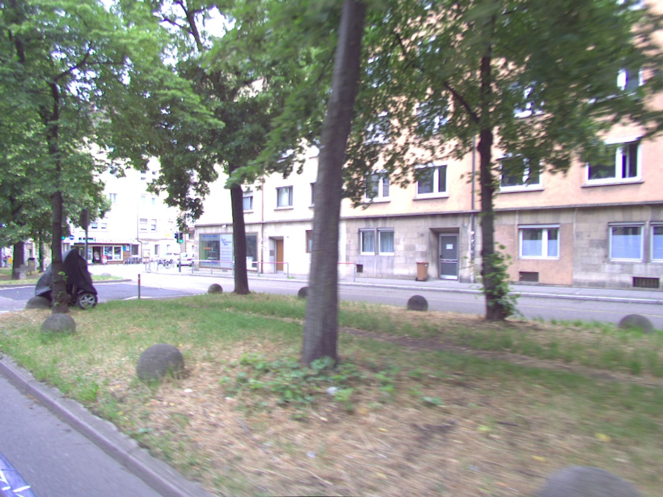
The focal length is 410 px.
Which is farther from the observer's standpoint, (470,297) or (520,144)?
(470,297)

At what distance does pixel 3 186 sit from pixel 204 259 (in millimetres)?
14879

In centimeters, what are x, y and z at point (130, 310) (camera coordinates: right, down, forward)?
(-437, 131, 882)

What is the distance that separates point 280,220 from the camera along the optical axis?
25.9 metres

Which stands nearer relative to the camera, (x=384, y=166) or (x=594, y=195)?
(x=384, y=166)

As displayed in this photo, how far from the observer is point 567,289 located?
1529 centimetres

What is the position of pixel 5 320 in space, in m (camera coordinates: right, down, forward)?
(-6.41, 1.38, 7.88)

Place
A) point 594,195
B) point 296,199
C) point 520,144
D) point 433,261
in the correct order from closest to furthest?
point 520,144 < point 594,195 < point 433,261 < point 296,199

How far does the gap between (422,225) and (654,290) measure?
350 inches

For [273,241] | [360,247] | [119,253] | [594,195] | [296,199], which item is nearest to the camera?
[594,195]

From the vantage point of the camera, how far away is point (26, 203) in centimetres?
1962

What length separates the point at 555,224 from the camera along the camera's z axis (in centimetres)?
1629

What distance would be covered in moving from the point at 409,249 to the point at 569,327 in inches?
533

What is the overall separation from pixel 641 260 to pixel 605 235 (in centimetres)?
133

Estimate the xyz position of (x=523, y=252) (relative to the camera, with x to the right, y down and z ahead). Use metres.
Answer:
(7.87, 0.14, 17.25)

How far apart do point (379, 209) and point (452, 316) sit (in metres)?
13.5

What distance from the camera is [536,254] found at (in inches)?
667

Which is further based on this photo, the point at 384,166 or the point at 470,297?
the point at 470,297

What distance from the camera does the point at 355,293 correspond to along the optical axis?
1535 centimetres

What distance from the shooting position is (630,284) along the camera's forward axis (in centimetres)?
1482

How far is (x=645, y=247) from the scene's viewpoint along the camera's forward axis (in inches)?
576

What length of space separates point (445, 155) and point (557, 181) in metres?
11.8

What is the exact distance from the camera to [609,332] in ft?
21.6
